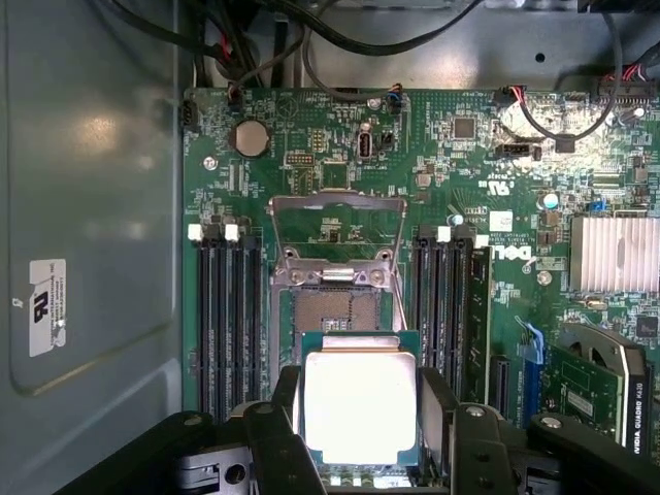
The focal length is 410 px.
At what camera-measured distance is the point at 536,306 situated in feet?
0.776

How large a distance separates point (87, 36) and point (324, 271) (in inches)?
5.90

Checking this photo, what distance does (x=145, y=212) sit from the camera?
0.198m

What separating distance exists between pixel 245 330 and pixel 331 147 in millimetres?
118

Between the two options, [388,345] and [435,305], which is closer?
[388,345]

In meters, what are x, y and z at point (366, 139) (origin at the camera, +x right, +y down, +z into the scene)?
(0.020, -0.062, 0.223)

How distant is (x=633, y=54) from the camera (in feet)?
0.746

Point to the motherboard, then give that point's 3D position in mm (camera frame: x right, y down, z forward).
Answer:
(309, 134), at (-11, -68, 235)

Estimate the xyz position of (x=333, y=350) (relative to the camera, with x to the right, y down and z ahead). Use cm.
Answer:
(0.1, 3.4, 14.2)

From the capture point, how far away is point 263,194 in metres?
0.237

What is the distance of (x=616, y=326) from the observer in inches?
9.29

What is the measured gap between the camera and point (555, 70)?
243 millimetres

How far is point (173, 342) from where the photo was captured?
23.5cm

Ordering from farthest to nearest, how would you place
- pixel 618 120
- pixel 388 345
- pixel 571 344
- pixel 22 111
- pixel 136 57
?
pixel 618 120, pixel 571 344, pixel 136 57, pixel 388 345, pixel 22 111

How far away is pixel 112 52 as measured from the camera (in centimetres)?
16.1

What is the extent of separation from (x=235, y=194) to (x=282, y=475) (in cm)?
18.5

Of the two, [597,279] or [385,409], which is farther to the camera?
[597,279]

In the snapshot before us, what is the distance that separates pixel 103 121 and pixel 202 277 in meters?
0.102
